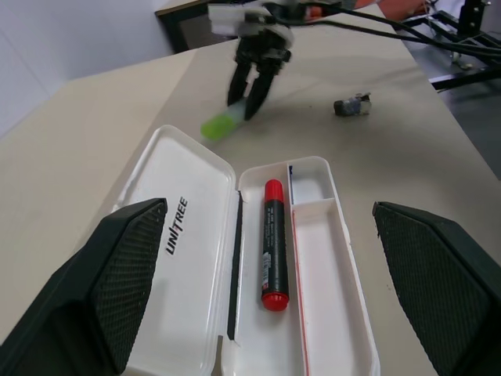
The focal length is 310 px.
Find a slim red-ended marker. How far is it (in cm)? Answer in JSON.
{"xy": [274, 293], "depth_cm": 18.4}
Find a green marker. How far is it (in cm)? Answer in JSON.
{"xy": [223, 123], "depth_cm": 38.3}
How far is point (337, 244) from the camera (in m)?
0.218
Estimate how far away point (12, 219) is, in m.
0.392
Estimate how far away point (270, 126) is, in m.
0.370
